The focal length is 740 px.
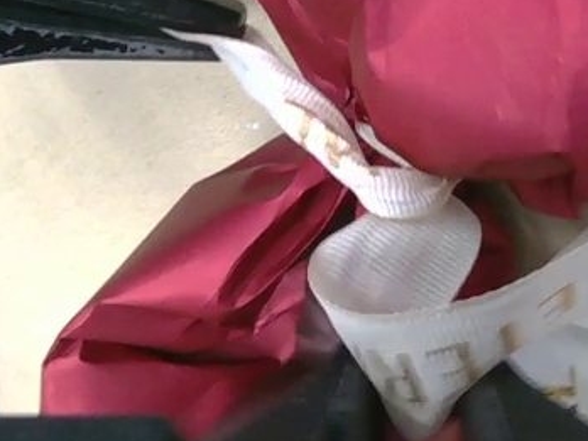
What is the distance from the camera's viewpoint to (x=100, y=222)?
27.4cm

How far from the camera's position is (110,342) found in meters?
0.159

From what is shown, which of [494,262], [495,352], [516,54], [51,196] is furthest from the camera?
[51,196]

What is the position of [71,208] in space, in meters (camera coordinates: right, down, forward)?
(-0.079, -0.005, 0.285)

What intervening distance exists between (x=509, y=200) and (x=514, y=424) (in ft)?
0.238

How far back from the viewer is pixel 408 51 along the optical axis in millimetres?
103

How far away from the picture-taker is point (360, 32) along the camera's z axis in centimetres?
10.8

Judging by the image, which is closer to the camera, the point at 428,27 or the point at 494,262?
the point at 428,27

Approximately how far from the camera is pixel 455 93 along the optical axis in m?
0.100

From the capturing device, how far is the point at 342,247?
0.122m

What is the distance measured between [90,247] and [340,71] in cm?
18.3

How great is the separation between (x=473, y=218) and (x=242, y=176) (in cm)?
4.9

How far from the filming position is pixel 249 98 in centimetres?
20.6

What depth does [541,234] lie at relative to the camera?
0.147m

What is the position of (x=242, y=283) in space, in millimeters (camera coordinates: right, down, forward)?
(-9, 11, 143)

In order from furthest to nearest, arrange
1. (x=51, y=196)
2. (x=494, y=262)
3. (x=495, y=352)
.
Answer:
(x=51, y=196) → (x=494, y=262) → (x=495, y=352)

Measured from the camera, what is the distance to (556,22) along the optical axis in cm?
8.8

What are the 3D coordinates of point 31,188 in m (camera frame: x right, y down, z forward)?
(-0.098, -0.013, 0.302)

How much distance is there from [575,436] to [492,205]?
0.076 metres

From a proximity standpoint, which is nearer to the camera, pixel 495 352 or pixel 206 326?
pixel 495 352

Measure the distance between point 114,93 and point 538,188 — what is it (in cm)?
16.7

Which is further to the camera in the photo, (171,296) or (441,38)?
(171,296)
